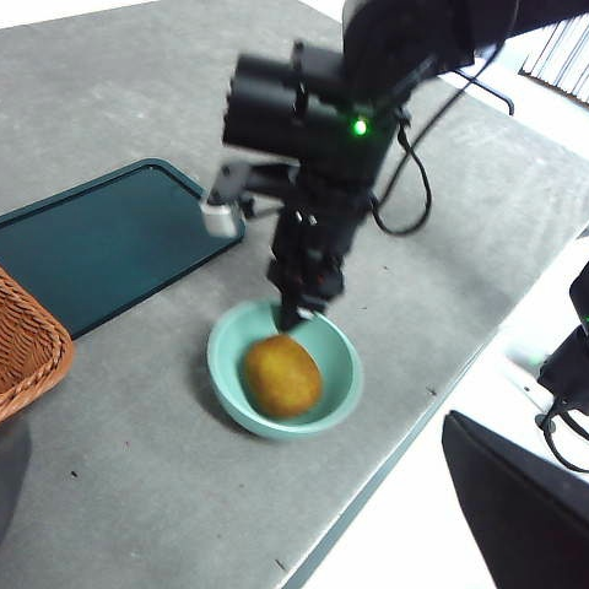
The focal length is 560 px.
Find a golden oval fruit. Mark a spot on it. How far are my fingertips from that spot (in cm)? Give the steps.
Where the fingertips would meet: at (243, 429), depth ≈ 12.3 cm
Golden oval fruit: at (280, 373), depth ≈ 44.0 cm
Ahead = object depth − fingertip depth = 44.0 − 12.3 = 31.7 cm
Right of the fingertips ≈ 3.2 cm
Down from the fingertips ≈ 3.2 cm
Distance = √(ahead² + right² + down²) = √(31.7² + 3.2² + 3.2²) = 32.0 cm
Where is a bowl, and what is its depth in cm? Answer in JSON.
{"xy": [340, 392], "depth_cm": 44.4}
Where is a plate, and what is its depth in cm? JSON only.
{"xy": [101, 239], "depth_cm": 56.0}
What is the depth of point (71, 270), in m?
0.53
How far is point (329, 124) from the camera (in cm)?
35.4
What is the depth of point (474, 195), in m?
0.76
